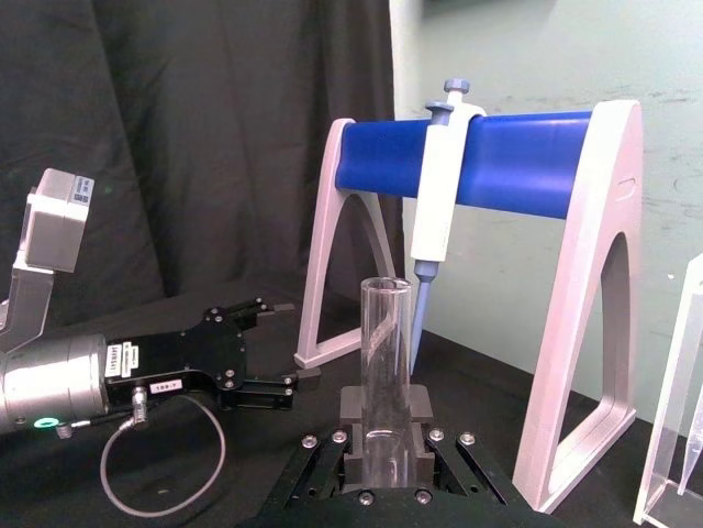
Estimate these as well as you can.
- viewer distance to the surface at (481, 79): 73.8 cm.
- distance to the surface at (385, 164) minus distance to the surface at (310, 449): 27.6 cm.
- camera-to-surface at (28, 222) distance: 21.3 cm.
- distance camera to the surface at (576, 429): 36.7 cm.
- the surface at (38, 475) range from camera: 36.9 cm.
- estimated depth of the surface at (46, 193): 21.4 cm.
